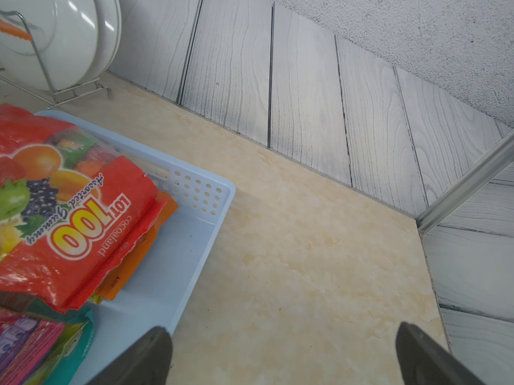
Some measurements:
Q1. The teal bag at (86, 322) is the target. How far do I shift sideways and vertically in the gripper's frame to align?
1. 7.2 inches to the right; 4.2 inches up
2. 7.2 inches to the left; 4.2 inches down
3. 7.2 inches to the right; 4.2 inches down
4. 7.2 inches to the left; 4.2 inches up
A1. 2.

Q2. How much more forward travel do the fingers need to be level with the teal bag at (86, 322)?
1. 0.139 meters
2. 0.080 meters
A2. 2.

